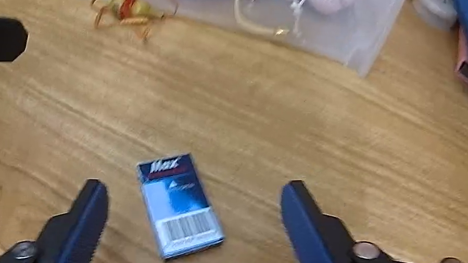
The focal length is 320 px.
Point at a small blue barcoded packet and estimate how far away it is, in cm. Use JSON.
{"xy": [185, 222], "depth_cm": 13.0}
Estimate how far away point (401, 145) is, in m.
0.175
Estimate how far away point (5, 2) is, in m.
0.252
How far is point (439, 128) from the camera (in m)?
0.188
